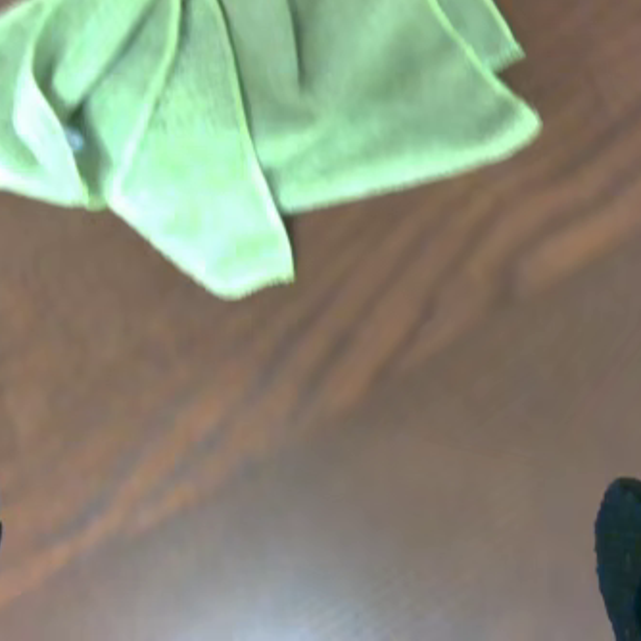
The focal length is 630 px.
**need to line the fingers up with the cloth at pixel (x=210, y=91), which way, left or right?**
Left

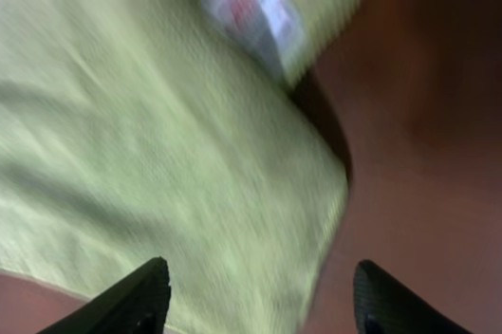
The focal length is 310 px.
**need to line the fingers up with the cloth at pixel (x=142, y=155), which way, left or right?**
Left

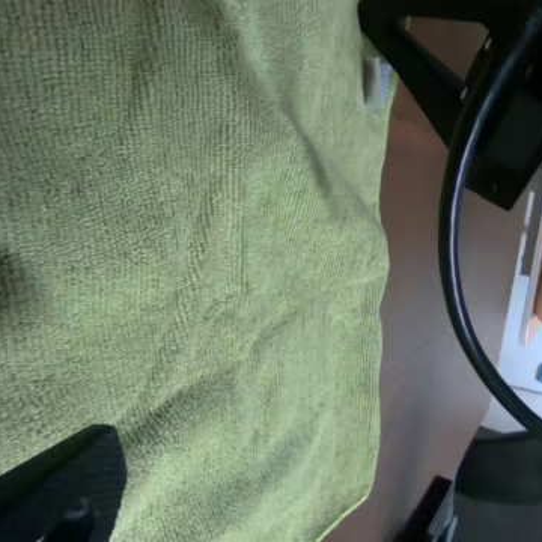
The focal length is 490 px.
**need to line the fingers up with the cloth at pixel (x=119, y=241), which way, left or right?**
Left

